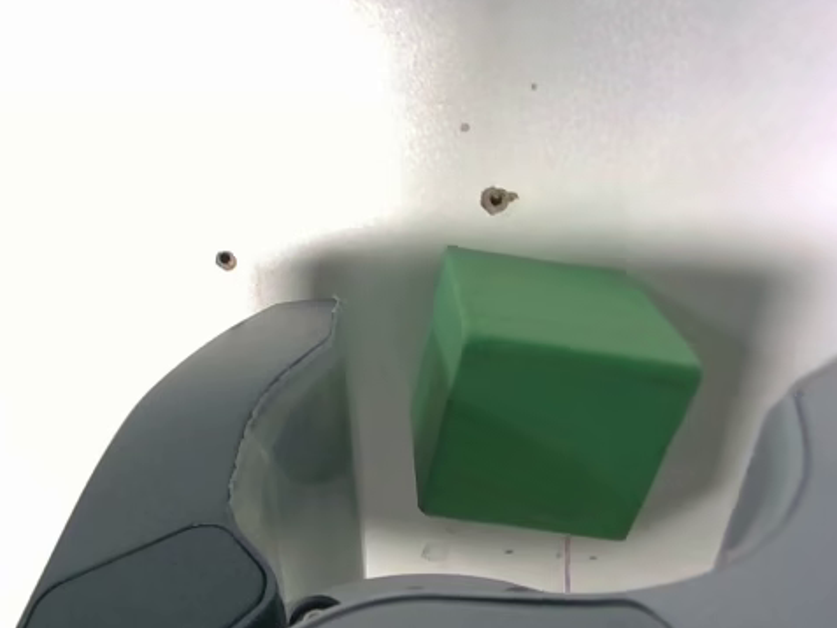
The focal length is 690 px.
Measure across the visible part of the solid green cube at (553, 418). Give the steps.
Physical span ≈ 5.4 cm
Endpoints: (538, 530), (574, 264)
Apparent span = √((574 - 538)² + (530 - 264)²) = 268 px
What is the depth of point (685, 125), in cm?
12.9
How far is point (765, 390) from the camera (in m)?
0.157
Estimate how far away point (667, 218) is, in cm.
13.8
